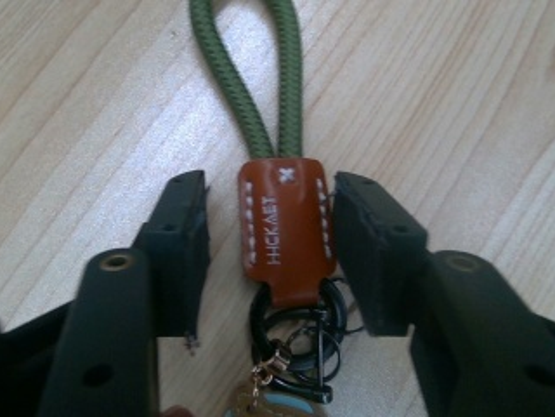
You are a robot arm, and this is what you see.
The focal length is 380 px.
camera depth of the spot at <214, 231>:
11 cm
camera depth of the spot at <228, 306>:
11 cm
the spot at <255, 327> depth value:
11 cm
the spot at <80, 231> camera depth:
11 cm
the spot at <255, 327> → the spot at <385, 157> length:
6 cm
